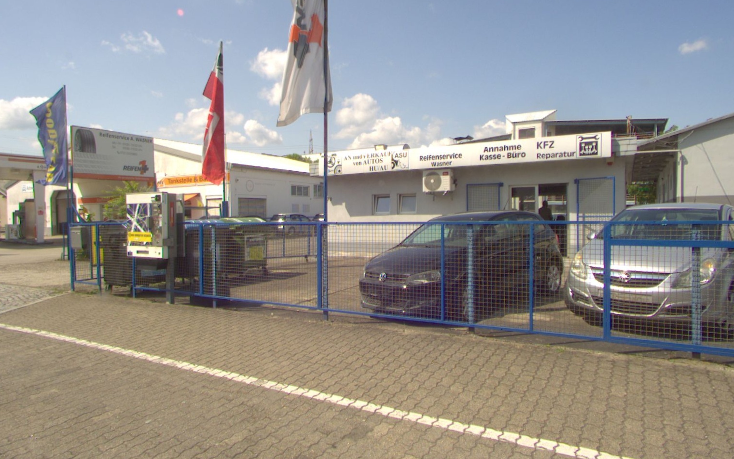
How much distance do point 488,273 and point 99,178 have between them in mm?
8258

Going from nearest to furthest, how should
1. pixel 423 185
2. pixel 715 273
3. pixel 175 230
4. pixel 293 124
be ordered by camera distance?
pixel 715 273 < pixel 293 124 < pixel 175 230 < pixel 423 185

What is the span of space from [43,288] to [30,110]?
1033 centimetres

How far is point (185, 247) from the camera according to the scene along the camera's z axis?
773 centimetres

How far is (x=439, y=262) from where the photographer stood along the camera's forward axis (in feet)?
19.4

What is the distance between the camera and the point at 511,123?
76578 millimetres

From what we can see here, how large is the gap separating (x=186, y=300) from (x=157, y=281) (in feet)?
4.68

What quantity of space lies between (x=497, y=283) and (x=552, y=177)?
31.4ft

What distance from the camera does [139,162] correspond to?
10464 mm

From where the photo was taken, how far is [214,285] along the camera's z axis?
7.29 meters

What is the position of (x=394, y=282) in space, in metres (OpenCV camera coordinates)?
(0.32, 0.62, 5.81)

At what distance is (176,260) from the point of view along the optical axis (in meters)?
7.72

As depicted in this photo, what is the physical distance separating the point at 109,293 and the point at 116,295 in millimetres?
165

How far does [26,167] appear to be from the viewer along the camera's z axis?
85.6 ft

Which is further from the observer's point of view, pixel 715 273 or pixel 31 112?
pixel 31 112

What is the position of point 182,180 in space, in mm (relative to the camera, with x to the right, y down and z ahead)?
(-12588, -3191, 31622)

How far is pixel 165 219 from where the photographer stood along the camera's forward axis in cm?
740

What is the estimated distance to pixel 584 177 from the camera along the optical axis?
1336cm

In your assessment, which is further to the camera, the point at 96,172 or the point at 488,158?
the point at 488,158

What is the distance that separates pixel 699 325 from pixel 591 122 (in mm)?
74629

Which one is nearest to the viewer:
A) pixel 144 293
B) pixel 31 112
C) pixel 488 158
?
pixel 144 293

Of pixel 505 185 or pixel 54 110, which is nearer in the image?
pixel 505 185

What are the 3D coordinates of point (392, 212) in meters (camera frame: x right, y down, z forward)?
(0.83, -0.57, 16.13)
